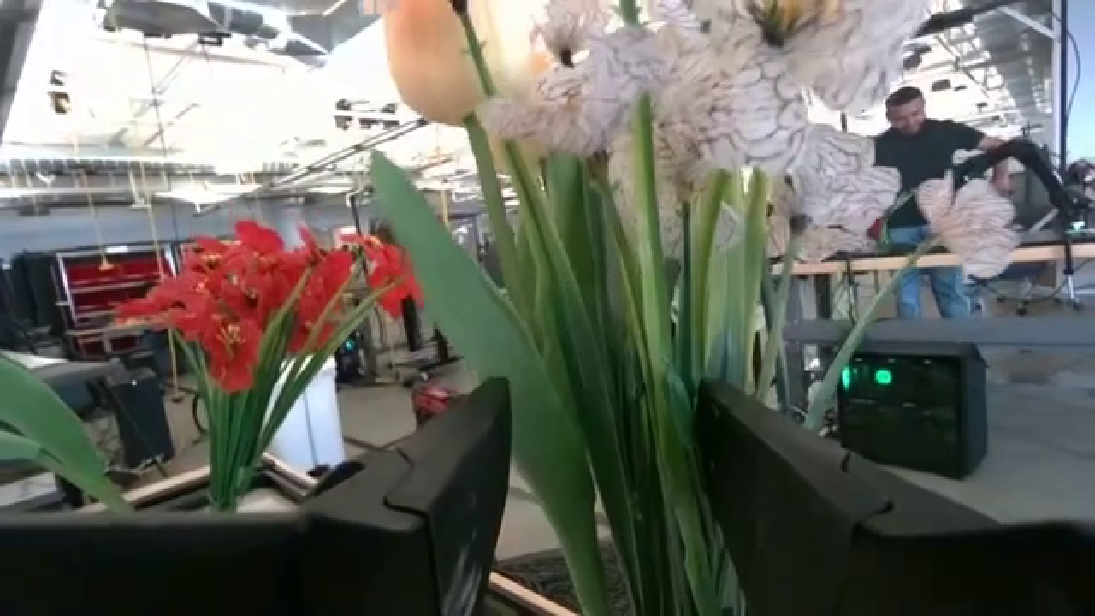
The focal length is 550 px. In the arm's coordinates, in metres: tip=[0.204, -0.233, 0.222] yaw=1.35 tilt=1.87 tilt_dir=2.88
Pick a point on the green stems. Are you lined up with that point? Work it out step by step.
Green stems: at (642, 358)
Going straight down, the gripper lands at: (608, 404)
Error right in the image ≈ 0.008 m
Error up in the image ≈ 0.003 m
Image right, in the arm's axes = (cos(yaw), sin(yaw)) = (cos(1.35), sin(1.35)) = (0.219, 0.976)
Image up, in the arm's axes = (-sin(yaw), cos(yaw)) = (-0.976, 0.219)
Move = error right × image right + error up × image up = 0.008 × (0.219, 0.976) + 0.003 × (-0.976, 0.219) = (-0.001, 0.008) m
Target = tip + move = (0.204, -0.233) + (-0.001, 0.008) = (0.203, -0.225) m
Distance to move = √((-0.001)² + 0.008²) = 0.008 m
Lined up (within 0.02 m)? 0.008 < 0.02, so yes
